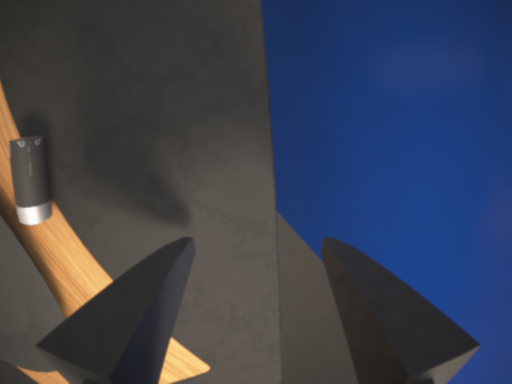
[request] How far from the camera would you say the spot at pixel x=253, y=29 is?
[reply] 12.3 centimetres
[request] From where the camera is, is the battery seen at x=29, y=179 the more distant one compared to the spot at pixel x=444, y=55?
[reply] No
[request] Estimate the camera's range to the spot at pixel x=466, y=67.
[reply] 14.4 centimetres
[request] Where along the depth axis is the spot at pixel x=317, y=351, counting from the camera?
[reply] 133.2 centimetres
[request] How much distance lies between the battery seen at x=29, y=179 and the spot at pixel x=404, y=138, point to point?
[reply] 36.1 centimetres
